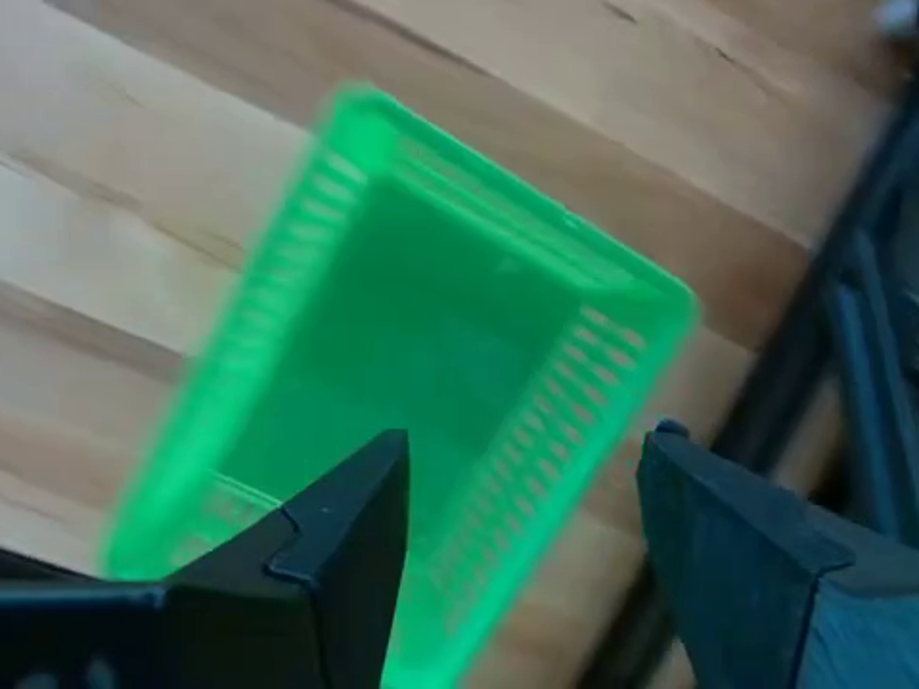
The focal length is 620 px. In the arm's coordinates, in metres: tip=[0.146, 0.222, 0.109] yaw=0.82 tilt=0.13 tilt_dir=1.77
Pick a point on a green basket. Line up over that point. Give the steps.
Green basket: pixel (443, 314)
Going straight down, the gripper lands at: (474, 313)
Error right in the image ≈ -0.011 m
Error up in the image ≈ -0.001 m
Image right, in the arm's axes = (cos(yaw), sin(yaw)) = (cos(0.82), sin(0.82)) = (0.682, 0.731)
Image up, in the arm's axes = (-sin(yaw), cos(yaw)) = (-0.731, 0.682)
Move = error right × image right + error up × image up = -0.011 × (0.682, 0.731) + (-0.001) × (-0.731, 0.682) = (-0.007, -0.009) m
Goal = tip + move = (0.146, 0.222) + (-0.007, -0.009) = (0.139, 0.213) m
Length of the move = √((-0.007)² + (-0.009)²) = 0.011 m
Lined up to begin with (within 0.02 m)? 0.011 < 0.02, so yes
